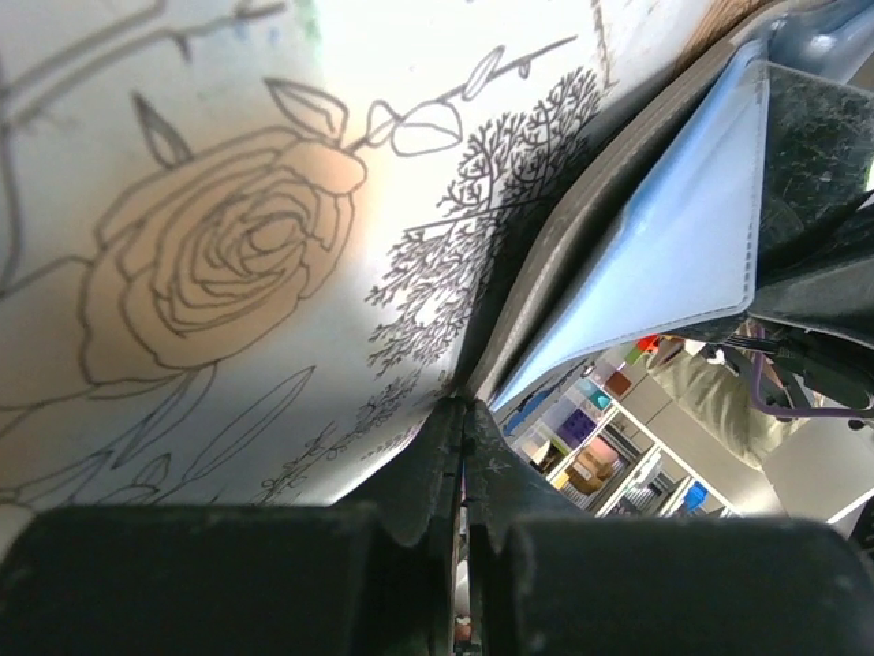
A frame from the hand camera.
the taupe cover near (570, 233) distance (gripper tips) - 64 millimetres.
